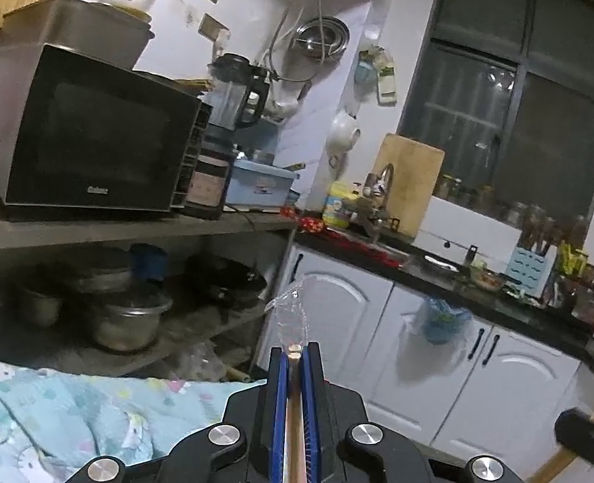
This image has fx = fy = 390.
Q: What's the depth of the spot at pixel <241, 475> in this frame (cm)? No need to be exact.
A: 6
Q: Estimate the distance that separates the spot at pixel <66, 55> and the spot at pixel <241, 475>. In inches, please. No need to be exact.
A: 24
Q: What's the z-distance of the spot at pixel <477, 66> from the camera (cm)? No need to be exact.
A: 185
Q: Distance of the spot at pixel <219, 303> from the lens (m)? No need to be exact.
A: 1.31
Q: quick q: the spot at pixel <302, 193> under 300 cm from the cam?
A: Yes.
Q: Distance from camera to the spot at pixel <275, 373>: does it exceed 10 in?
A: No.
